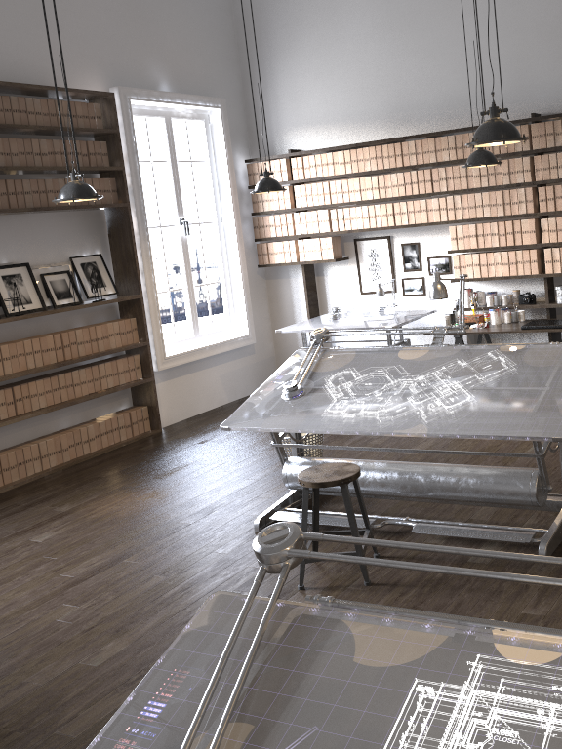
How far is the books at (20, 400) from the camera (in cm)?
668.3
